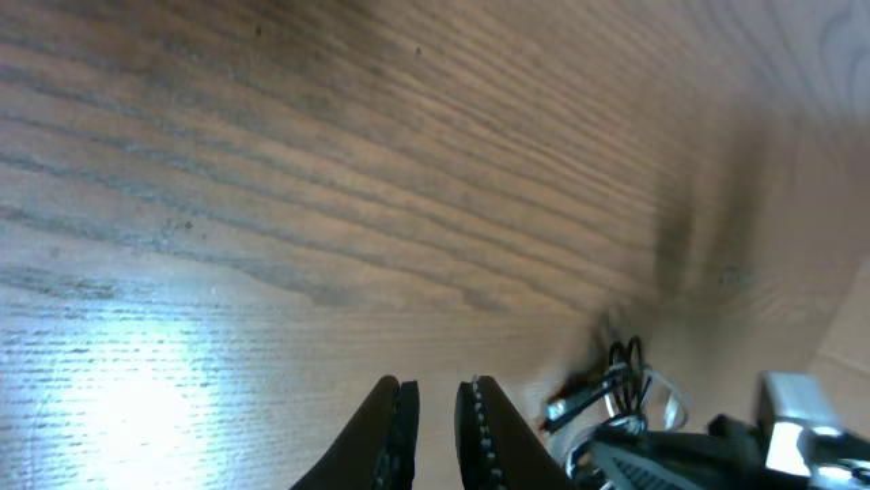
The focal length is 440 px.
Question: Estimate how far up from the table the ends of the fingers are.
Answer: 9.8 centimetres

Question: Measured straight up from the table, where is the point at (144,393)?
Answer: 0.0 centimetres

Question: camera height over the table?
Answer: 16.0 centimetres

